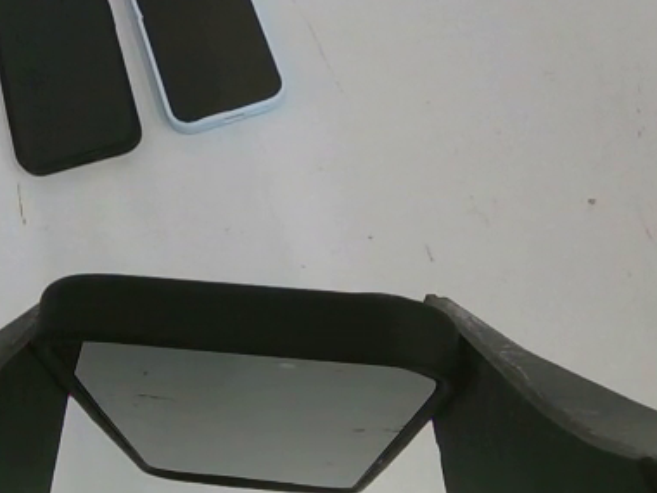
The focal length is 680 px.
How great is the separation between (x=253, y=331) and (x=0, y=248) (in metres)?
0.314

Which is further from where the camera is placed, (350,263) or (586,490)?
(350,263)

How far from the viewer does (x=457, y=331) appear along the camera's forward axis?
0.396 feet

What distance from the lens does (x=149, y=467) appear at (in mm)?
211

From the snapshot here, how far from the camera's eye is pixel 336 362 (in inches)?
4.36

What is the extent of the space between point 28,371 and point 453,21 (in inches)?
15.59

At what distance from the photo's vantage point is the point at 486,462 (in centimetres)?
10.8

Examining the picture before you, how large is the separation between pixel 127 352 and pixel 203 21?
341 mm

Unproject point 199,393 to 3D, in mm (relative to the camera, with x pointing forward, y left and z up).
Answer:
(131, 25, -29)

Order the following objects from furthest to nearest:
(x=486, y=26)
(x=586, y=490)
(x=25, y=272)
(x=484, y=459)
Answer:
(x=486, y=26)
(x=25, y=272)
(x=484, y=459)
(x=586, y=490)

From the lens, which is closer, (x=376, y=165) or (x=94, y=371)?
(x=94, y=371)

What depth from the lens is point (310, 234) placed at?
394mm

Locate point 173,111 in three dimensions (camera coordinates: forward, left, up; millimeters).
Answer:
(394, 93, 80)

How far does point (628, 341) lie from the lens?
39.8cm

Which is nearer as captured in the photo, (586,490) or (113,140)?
(586,490)

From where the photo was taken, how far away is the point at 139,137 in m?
0.394

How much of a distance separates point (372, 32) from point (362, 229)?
0.438 ft

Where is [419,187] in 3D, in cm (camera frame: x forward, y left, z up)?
(40.9, -5.3, 3.5)

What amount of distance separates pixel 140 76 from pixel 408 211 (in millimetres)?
184

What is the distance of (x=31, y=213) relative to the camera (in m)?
0.378

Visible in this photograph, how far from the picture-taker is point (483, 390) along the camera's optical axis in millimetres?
109

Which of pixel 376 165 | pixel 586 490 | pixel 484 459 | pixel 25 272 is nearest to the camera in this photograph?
pixel 586 490

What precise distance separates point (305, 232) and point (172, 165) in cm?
8.9
